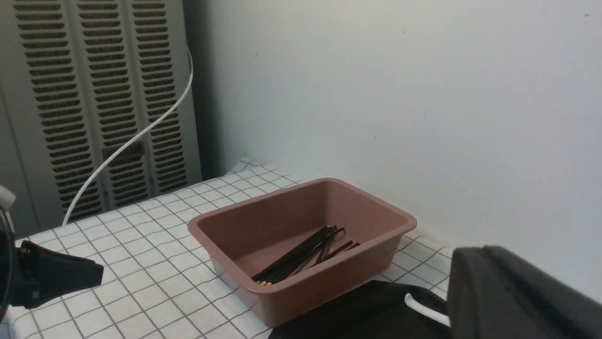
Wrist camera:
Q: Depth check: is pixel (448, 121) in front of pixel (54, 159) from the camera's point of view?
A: Yes
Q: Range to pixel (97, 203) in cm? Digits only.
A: 109
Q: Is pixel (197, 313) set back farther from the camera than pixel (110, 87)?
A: No
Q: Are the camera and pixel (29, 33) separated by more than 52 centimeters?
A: Yes
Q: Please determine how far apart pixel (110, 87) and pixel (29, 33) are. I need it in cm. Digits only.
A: 20
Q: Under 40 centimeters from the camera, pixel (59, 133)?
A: No
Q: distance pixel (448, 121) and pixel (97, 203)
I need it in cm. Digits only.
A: 88
